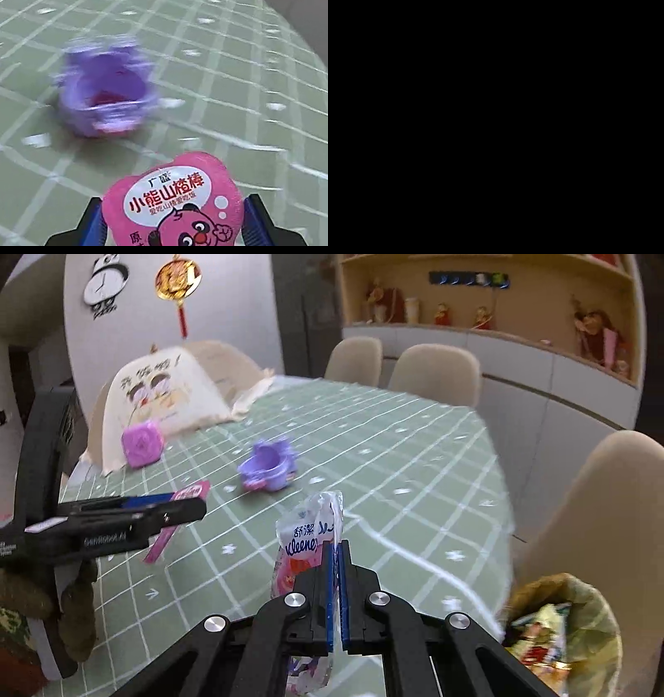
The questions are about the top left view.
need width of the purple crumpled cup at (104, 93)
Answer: roughly 6.8 centimetres
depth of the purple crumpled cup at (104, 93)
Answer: roughly 24.3 centimetres
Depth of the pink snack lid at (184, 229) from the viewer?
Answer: roughly 10.9 centimetres
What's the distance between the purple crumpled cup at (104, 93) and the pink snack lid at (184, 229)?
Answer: roughly 15.7 centimetres
